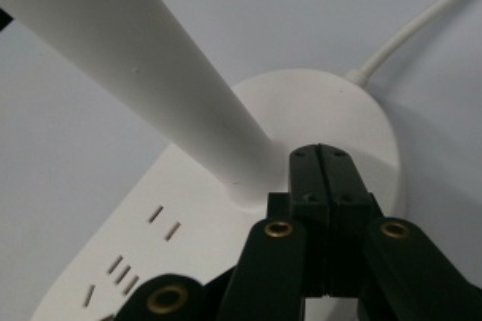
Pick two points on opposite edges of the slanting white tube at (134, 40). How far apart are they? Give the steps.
Real size ~ 2.0 cm
Endpoints: (100, 83), (162, 6)
Size in the image = sqrt((162 - 100)**2 + (83 - 6)**2) = 99 px
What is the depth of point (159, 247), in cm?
13.0
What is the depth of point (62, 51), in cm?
6.5
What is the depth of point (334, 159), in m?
0.091
